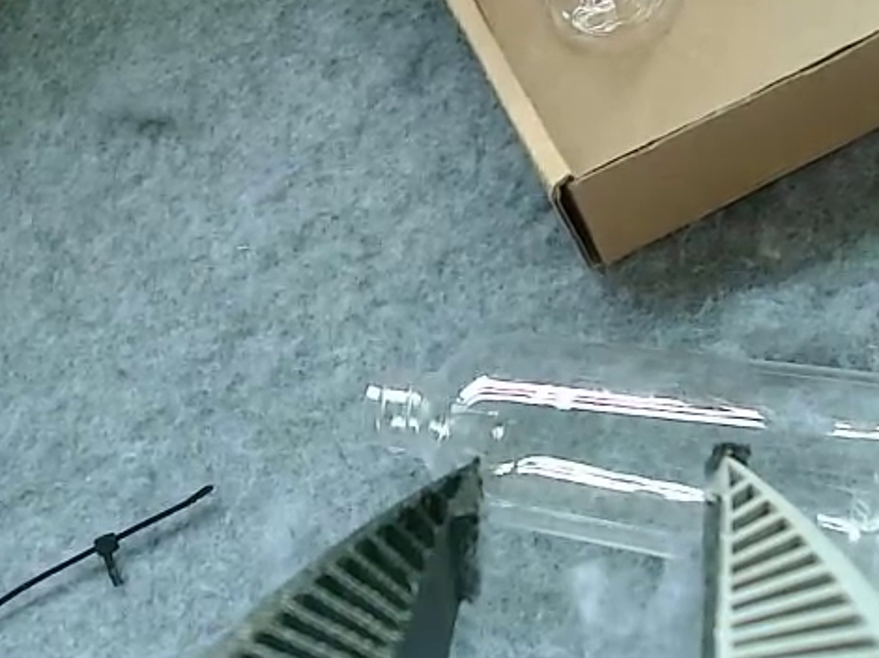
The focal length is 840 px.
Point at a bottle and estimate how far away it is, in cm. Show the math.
Location: (591, 440)
Opposite edges: (622, 549), (650, 351)
Apparent size = √((650 − 622)² + (549 − 351)²) = 200 px
Real size ≈ 4.7 cm
Distance = focal length × real size / apparent size = 840 × 4.7 / 200 = 19.7 cm
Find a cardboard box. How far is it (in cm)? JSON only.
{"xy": [821, 28], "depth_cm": 21.1}
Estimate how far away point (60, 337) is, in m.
0.260
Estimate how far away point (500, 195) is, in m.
0.226
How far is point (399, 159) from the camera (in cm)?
24.0
